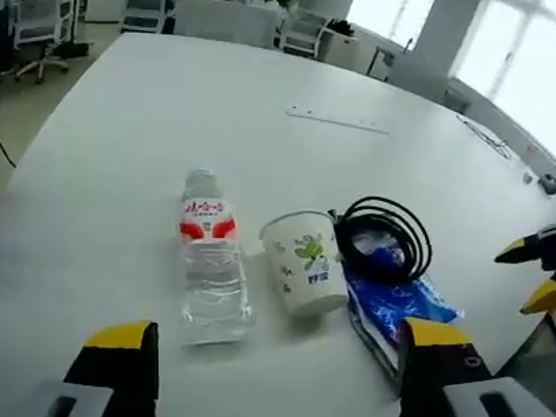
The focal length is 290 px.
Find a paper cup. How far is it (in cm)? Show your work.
Location: (299, 241)
Endpoints: (274, 274), (337, 253)
Size in the image = sqrt((337 - 274)^2 + (274 - 253)^2) = 66 px
Physical size: about 5.6 cm
Distance from the camera = focal length * physical size / size in the image = 290 * 5.6 / 66 = 24.6 cm
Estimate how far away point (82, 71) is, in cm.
211.4
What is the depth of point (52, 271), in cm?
19.2
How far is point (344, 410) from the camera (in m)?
0.18
